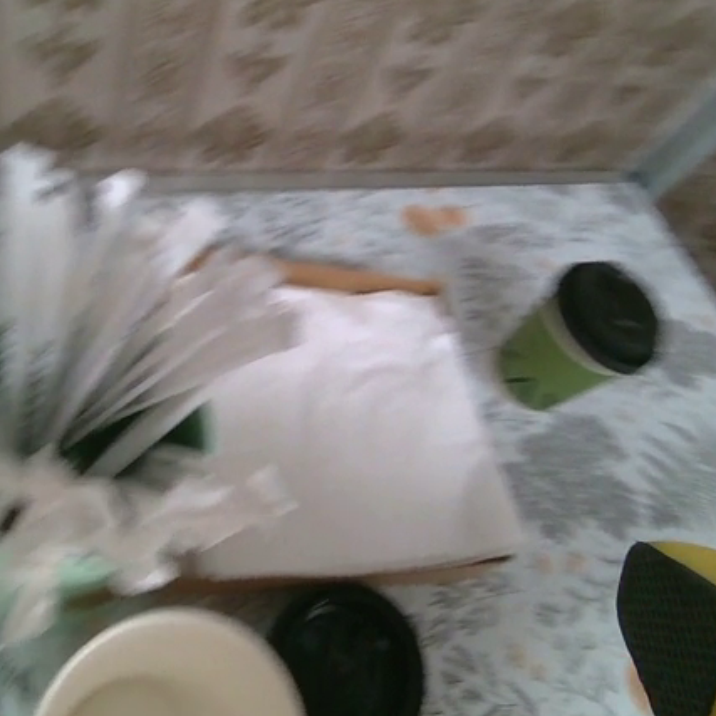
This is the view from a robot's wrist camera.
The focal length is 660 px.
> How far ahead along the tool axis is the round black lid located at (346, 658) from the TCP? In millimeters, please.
The round black lid located at (346, 658) is 175 mm ahead.
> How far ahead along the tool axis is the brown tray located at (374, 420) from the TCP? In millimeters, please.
The brown tray located at (374, 420) is 290 mm ahead.
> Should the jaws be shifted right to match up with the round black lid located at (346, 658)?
Yes
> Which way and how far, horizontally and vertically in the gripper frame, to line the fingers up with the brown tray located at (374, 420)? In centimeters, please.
The alignment correction needed for the brown tray located at (374, 420) in the gripper frame is 5.4 cm to the right and 16.3 cm down.
